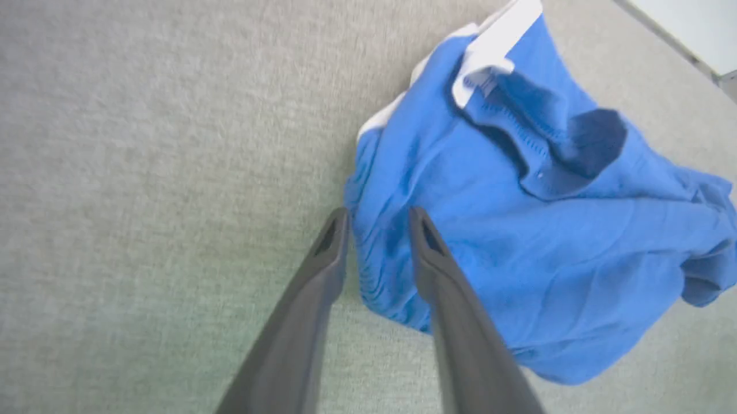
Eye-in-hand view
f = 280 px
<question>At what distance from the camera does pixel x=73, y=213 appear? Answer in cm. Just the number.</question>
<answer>10.6</answer>
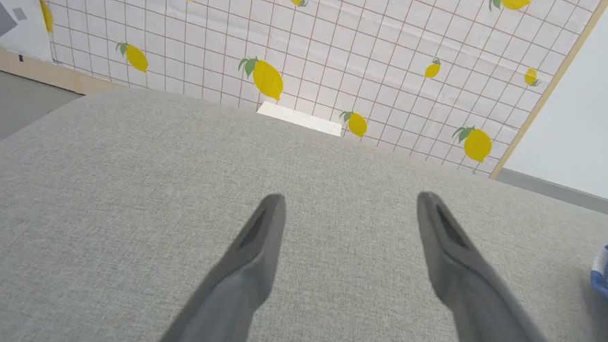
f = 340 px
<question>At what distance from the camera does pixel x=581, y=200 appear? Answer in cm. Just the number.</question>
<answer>112.6</answer>
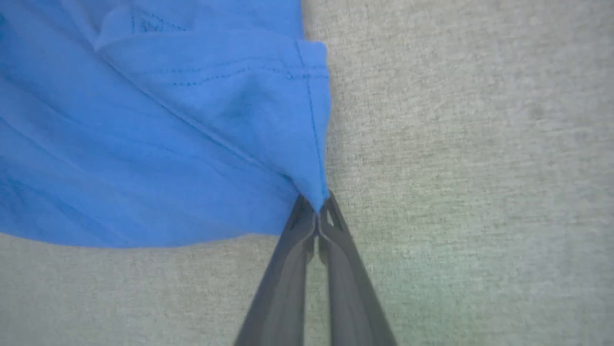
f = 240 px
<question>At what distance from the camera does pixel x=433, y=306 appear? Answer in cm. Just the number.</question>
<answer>9.3</answer>
